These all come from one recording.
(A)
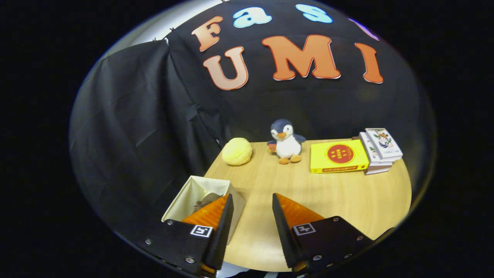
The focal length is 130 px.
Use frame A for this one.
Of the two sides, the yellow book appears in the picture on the right.
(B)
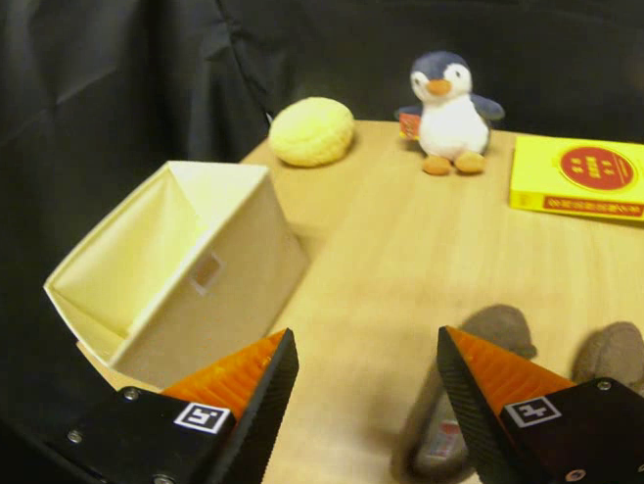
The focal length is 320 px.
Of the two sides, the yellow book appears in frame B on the right.
